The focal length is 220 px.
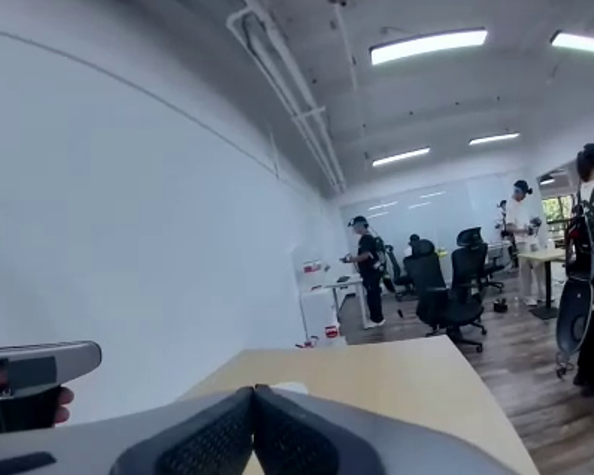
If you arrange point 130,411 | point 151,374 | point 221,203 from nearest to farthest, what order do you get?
point 130,411 < point 151,374 < point 221,203

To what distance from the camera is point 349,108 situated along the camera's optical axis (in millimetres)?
3687

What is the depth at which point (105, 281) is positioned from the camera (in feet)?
1.705

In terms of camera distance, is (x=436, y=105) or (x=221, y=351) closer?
(x=221, y=351)

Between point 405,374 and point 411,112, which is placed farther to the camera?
point 411,112

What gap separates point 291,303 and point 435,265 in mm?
1498

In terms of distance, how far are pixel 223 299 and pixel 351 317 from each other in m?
3.073

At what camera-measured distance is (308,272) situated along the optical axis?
2134 millimetres

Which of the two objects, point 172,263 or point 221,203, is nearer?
point 172,263

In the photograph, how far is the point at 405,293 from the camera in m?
4.319

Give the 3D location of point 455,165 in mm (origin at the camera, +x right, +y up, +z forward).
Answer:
(3412, 1613, 4452)

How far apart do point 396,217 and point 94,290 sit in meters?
5.128

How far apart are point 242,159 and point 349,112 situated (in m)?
2.999

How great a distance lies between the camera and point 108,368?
1.437 feet

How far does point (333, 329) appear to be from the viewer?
185.9 centimetres

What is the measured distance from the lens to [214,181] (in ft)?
4.066

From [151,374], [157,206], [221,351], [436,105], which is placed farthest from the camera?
[436,105]

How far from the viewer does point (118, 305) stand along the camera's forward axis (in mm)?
539

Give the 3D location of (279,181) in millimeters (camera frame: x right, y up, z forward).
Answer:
(-174, 600, 2404)

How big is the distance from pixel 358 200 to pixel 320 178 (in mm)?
993

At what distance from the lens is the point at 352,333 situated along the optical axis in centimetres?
288.8

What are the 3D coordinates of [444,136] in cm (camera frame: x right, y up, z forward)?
(322.4, 224.4, 452.1)

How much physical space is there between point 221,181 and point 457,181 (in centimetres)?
503.7
